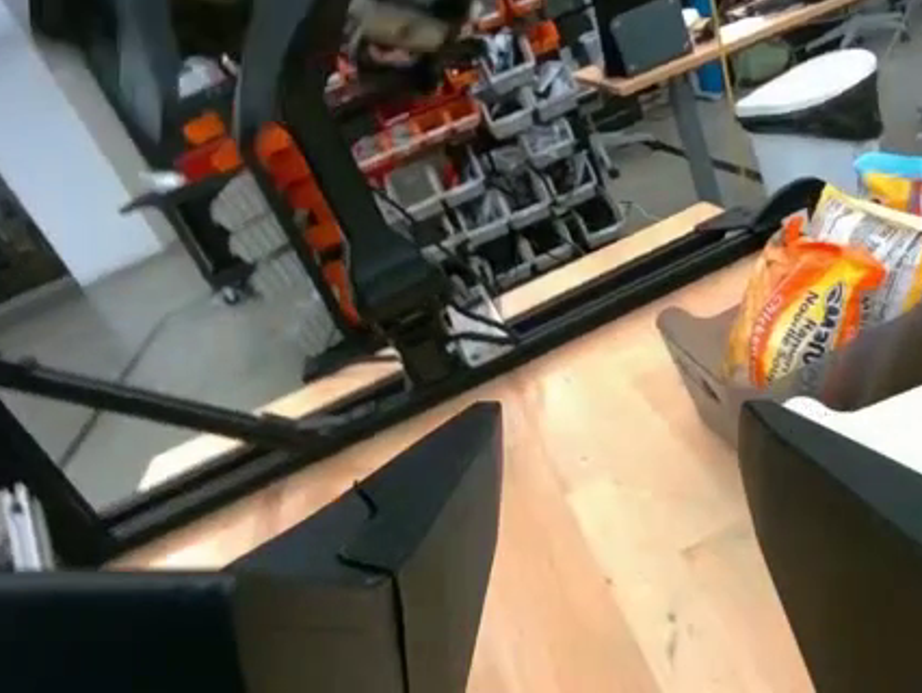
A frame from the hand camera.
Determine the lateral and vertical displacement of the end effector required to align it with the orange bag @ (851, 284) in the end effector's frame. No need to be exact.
17 centimetres right, 8 centimetres down

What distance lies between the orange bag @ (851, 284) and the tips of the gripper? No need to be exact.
35 centimetres

